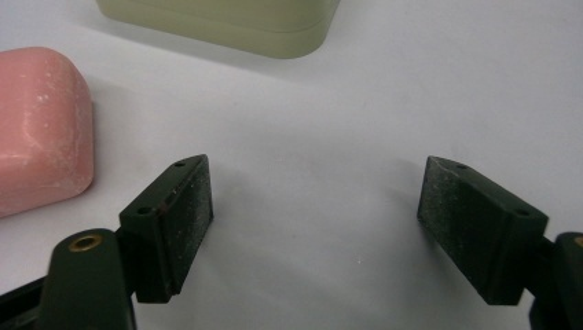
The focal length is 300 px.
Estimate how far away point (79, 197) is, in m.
0.11
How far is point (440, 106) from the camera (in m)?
0.13
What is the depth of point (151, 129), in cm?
12.0
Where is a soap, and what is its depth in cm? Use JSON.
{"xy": [41, 127], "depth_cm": 8.9}
